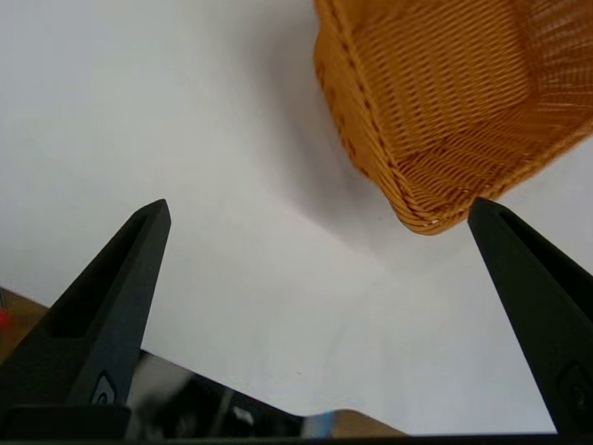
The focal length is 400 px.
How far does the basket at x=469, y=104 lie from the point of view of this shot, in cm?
38.0 cm

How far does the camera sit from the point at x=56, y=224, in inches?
10.0 in

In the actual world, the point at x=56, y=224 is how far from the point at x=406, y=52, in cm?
30.7 cm

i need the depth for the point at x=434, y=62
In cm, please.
36.1 cm

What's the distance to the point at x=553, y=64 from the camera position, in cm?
38.5 cm

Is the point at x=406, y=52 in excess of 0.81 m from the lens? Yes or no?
no

